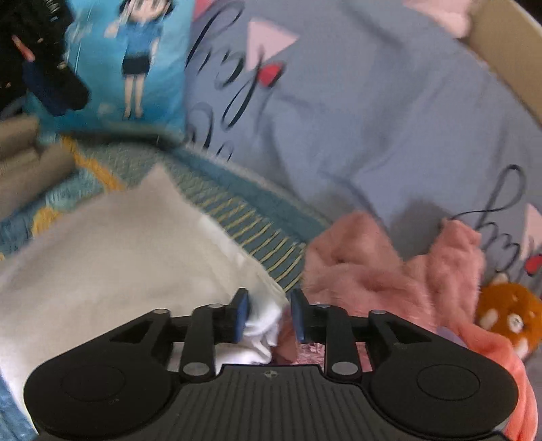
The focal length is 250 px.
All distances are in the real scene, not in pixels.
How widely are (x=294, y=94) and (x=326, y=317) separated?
1.201 feet

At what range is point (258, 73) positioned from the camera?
0.36 m

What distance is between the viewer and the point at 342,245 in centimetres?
30.2

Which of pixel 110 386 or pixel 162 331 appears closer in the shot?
pixel 110 386

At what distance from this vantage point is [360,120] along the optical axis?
336 mm

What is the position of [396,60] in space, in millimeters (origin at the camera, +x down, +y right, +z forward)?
(-272, 191, 282)

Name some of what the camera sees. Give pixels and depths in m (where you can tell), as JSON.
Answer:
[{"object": "pink fluffy garment", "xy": [373, 271], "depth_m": 0.192}, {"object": "white garment", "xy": [112, 251]}, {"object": "teal striped bedspread", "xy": [257, 224], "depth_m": 0.345}, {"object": "orange plush toy", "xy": [508, 315]}]

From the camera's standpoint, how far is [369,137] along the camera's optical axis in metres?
0.34

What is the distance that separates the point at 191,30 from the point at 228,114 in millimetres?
208

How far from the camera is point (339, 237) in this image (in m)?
0.32

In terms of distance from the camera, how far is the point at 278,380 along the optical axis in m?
0.05

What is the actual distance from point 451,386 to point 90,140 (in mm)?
480

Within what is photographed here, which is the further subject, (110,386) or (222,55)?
(222,55)

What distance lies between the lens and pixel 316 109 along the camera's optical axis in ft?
1.15

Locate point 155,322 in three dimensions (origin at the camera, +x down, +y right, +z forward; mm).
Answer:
(29, -40, 75)

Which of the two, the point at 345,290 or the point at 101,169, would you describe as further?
the point at 101,169

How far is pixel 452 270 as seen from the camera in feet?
0.88

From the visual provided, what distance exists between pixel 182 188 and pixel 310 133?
207mm
